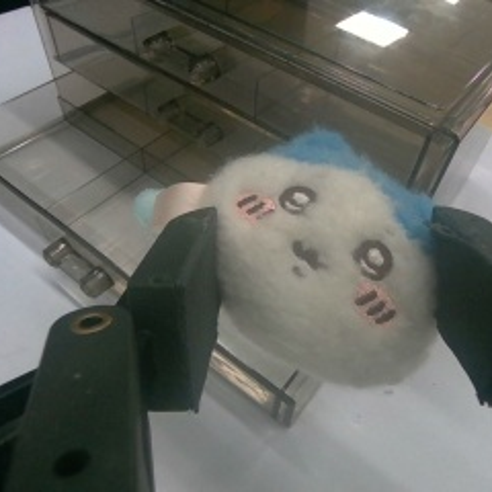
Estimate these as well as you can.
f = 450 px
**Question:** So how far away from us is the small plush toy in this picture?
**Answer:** 3.5 in.

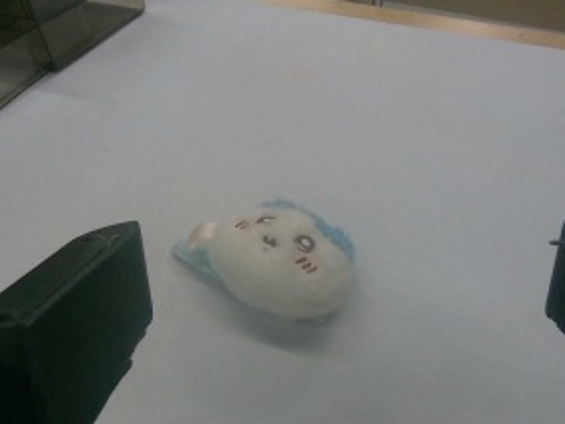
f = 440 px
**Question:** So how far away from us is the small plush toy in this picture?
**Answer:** 6.9 in.

